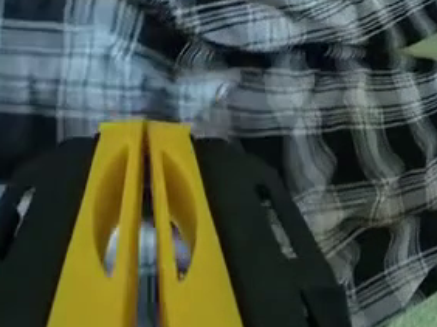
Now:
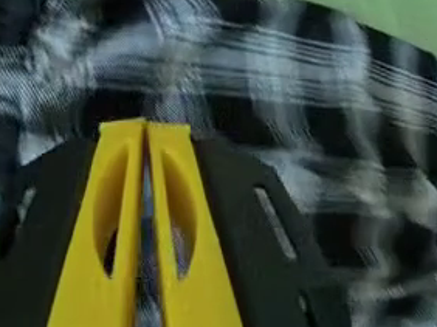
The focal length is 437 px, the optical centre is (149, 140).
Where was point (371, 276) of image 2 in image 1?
out of view
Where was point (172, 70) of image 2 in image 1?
out of view
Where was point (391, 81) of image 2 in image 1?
out of view
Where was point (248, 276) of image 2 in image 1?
on the gripper
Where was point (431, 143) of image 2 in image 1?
out of view
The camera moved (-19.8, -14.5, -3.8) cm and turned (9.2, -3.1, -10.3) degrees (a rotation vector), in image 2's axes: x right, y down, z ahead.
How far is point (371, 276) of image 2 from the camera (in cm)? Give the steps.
In image 1: out of view, so can't triangulate
Depth by eye ≈ 24.5 cm
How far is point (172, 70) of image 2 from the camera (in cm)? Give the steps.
In image 1: out of view, so can't triangulate
Depth by eye ≈ 23.0 cm
